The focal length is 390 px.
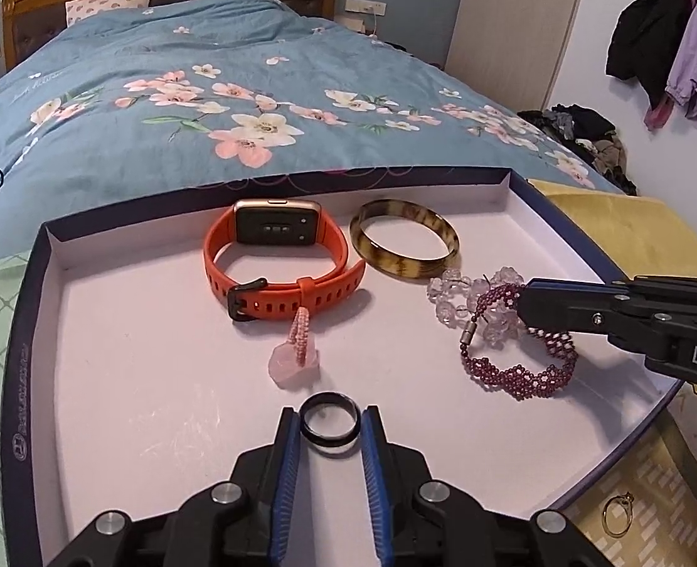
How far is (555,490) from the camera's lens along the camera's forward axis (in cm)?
12.2

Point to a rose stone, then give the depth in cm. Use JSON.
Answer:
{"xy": [288, 359], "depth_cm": 14.4}

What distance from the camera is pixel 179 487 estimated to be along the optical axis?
0.343 feet

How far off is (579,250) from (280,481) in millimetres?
228

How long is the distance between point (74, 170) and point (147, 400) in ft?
1.095

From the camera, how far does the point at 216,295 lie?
163 millimetres

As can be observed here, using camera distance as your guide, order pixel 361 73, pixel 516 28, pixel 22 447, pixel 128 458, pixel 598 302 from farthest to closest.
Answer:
1. pixel 516 28
2. pixel 361 73
3. pixel 598 302
4. pixel 128 458
5. pixel 22 447

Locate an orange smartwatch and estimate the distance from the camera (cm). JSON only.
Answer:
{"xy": [283, 267], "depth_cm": 18.6}

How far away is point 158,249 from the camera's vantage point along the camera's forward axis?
7.02 inches

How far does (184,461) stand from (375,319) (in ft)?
0.328

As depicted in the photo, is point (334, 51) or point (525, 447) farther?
point (334, 51)

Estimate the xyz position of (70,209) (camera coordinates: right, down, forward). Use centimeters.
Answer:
(-26.1, -7.8, 29.3)

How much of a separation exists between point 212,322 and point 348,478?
85 millimetres

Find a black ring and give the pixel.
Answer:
[330, 431]

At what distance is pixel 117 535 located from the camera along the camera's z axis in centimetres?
5.5

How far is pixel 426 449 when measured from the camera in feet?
0.427

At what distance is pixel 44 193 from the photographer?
0.959 ft

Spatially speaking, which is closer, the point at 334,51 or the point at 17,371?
the point at 17,371

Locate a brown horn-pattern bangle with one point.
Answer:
(405, 265)

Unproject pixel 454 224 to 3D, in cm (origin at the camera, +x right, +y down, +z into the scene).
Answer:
(6.9, -3.9, 24.4)

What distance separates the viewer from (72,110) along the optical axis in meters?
0.441

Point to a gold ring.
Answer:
[616,510]

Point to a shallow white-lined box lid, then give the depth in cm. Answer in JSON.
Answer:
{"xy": [135, 356], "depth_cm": 13.7}
